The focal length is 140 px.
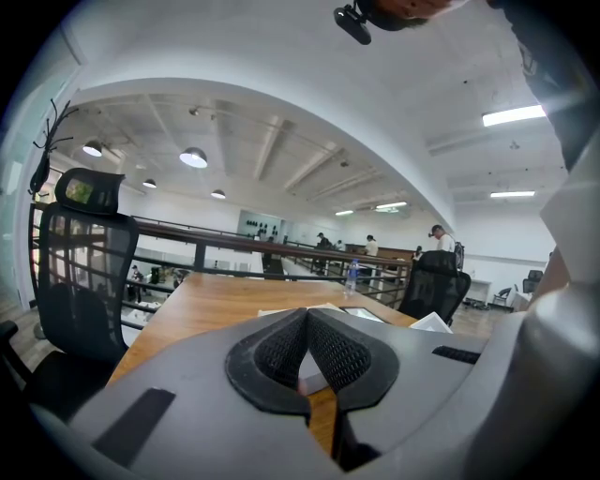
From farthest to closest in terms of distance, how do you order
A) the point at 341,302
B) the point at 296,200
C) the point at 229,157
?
the point at 296,200 → the point at 229,157 → the point at 341,302

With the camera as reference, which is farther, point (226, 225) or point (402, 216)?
point (226, 225)

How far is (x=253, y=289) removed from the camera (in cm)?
66.4

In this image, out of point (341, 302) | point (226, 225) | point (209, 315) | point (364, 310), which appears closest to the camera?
point (209, 315)

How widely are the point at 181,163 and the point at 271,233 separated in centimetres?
483.1

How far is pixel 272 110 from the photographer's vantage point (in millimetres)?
1004

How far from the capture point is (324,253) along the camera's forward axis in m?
1.177

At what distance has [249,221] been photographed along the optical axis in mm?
6057

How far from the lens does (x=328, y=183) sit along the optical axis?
17.204ft

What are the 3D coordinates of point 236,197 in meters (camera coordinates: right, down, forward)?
(-2.845, -1.758, 5.591)

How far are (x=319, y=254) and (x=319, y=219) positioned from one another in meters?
5.765

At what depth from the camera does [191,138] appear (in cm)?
307.7

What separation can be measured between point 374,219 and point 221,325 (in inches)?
257.64

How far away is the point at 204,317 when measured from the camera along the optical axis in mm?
344

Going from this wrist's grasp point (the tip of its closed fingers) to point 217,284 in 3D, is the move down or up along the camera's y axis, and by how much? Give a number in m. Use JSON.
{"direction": "down", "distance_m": 0.171}

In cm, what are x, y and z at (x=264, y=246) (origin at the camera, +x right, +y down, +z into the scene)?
(-26.7, 5.4, 96.0)

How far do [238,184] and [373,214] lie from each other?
6.066m

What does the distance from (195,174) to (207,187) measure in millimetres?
770

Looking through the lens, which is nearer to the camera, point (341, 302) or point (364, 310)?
point (364, 310)

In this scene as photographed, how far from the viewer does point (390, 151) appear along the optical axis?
1533 mm

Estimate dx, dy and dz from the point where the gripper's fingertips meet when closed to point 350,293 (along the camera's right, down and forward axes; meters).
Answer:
(0.287, 0.297, 0.719)

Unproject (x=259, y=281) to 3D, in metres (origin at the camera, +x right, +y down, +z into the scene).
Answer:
(-0.259, 0.256, 0.791)

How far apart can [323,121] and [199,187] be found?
6.027 metres

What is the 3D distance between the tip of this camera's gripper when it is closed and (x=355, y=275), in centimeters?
80.7

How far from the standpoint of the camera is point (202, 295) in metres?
0.460

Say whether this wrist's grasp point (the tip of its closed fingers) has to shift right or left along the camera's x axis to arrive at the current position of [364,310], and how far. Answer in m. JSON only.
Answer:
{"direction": "right", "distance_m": 0.285}
